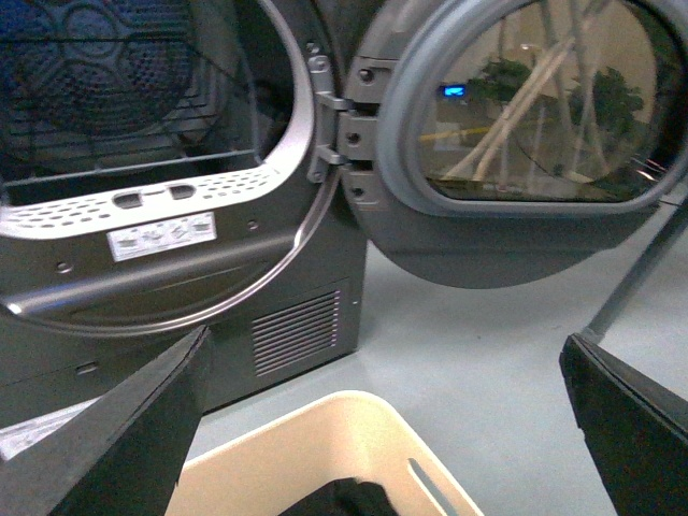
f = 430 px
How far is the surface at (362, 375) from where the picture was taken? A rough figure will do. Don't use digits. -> seventy-eight centimetres
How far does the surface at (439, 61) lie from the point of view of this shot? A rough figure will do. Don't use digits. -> forty-four centimetres
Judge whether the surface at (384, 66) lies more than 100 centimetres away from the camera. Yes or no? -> no
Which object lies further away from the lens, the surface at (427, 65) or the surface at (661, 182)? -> the surface at (661, 182)
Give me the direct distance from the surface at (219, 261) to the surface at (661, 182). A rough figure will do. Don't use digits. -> sixty centimetres
